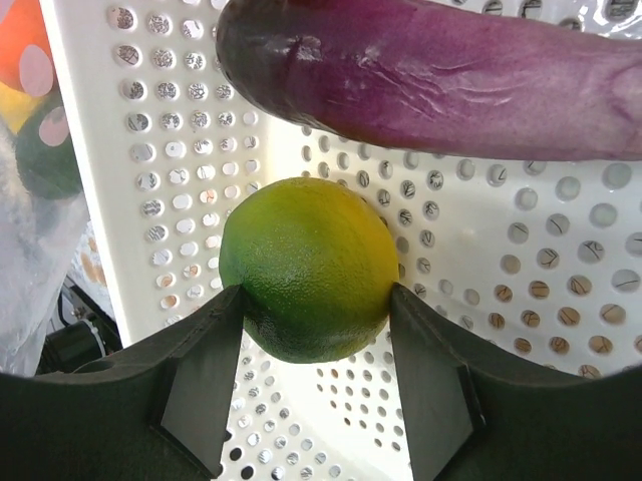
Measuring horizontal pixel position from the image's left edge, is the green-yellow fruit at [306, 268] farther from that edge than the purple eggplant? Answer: no
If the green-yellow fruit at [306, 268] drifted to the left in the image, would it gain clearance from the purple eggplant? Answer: yes
